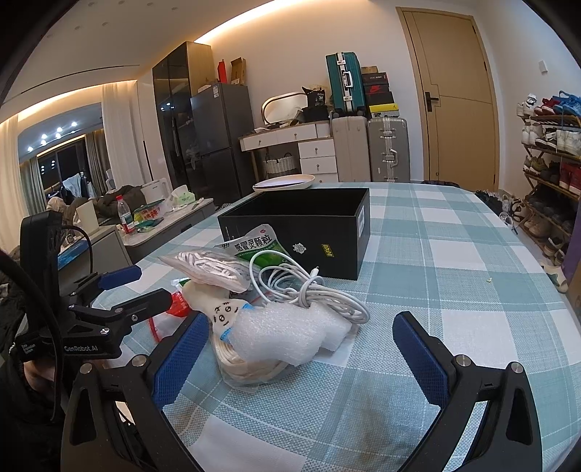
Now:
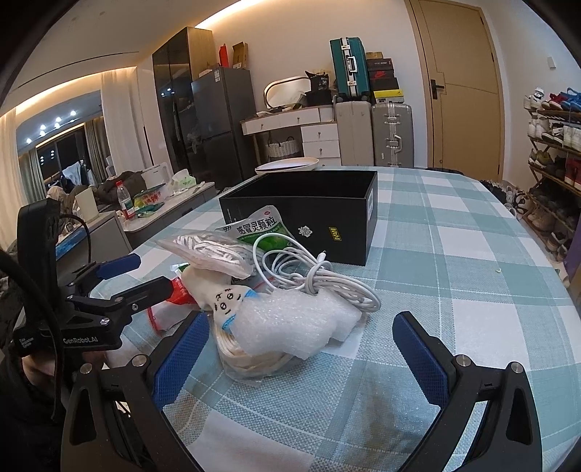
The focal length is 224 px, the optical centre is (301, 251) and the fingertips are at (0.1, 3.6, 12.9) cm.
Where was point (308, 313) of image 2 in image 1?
[299, 324]
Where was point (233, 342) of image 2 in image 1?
[231, 351]
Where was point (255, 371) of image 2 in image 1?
[251, 379]
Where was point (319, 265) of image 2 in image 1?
[311, 280]
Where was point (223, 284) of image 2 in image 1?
[221, 297]
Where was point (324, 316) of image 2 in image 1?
[314, 326]
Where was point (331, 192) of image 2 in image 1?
[325, 210]
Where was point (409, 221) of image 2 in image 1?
[401, 236]
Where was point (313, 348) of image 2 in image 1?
[304, 356]
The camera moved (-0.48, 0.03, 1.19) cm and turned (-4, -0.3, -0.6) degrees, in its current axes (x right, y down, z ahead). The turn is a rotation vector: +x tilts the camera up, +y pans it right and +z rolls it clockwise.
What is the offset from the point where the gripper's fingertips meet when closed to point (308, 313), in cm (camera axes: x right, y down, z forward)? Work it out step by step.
Same point in image 1: (299, 324)
Lens distortion: small
Without the rotation = (299, 324) rotated by (4, 0.3, 0.6) degrees = (300, 307)
Parallax in x = 300 - 308 = -8 px, too small to triangulate
Depth ≈ 12.1 cm
Right of the camera = (x - centre x) · depth / focal length = (308 - 301) · 12.1 / 224 = 0.4 cm
Down from the camera = (y - centre y) · depth / focal length = (313 - 251) · 12.1 / 224 = 3.3 cm
From the fingertips = (right, down, depth) - fingertips = (0.4, 3.3, 12.1) - (0.1, 3.6, 12.9) = (0.3, -0.3, -0.8) cm
Is that point where the fingertips would close? yes
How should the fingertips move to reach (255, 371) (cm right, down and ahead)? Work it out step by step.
Same point in image 1: (251, 379)
Lens distortion: too large to triangulate
Depth ≈ 13.2 cm
Right of the camera ≈ -3.1 cm
Down from the camera ≈ 8.1 cm
From the fingertips = (right, down, depth) - fingertips = (-3.1, 8.1, 13.2) - (0.1, 3.6, 12.9) = (-3.2, 4.5, 0.3) cm
Is that point where the fingertips would close? no
